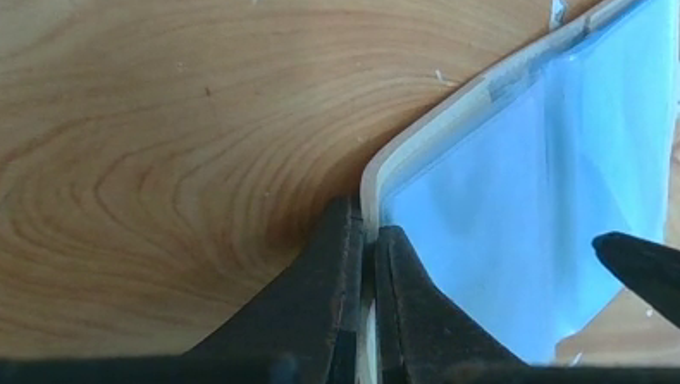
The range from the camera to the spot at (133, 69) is 11 cm.
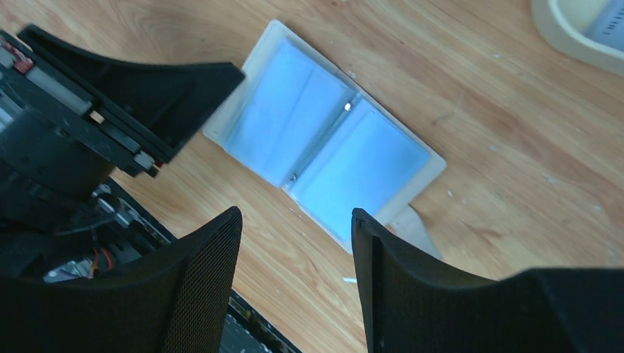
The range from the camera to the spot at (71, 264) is 38 cm.
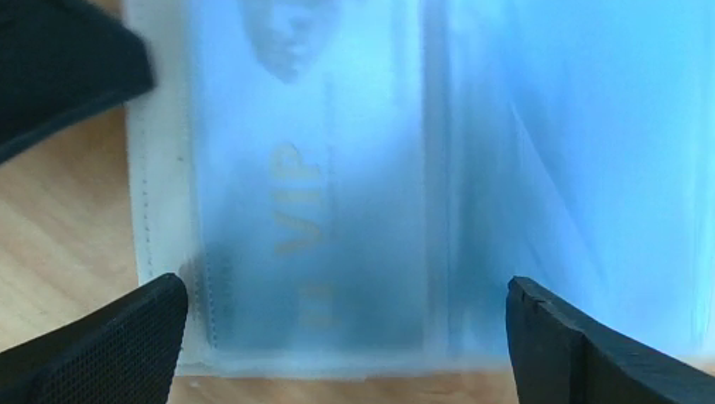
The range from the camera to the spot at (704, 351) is 16 cm.
